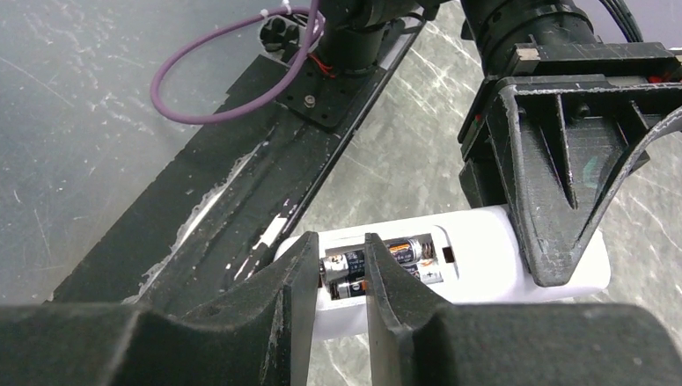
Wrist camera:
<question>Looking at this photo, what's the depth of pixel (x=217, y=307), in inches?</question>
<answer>roughly 3.1 inches</answer>
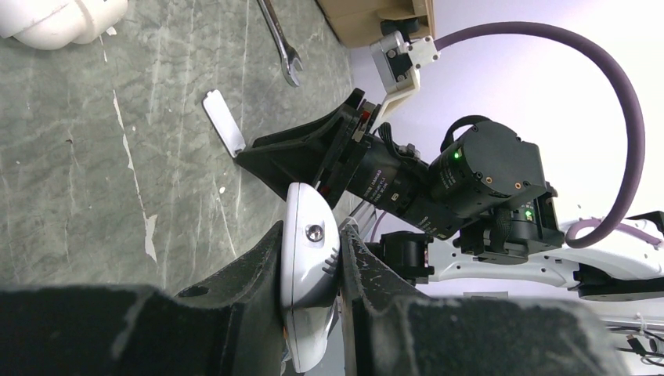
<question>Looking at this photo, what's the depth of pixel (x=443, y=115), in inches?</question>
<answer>roughly 28.6 inches</answer>
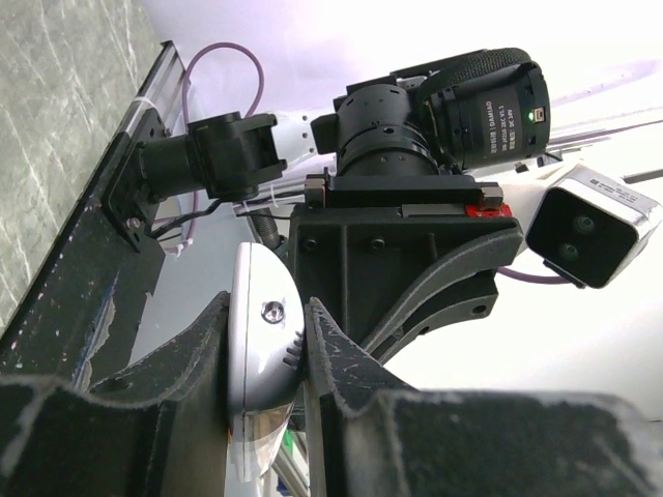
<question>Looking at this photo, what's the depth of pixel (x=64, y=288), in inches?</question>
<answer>roughly 12.7 inches</answer>
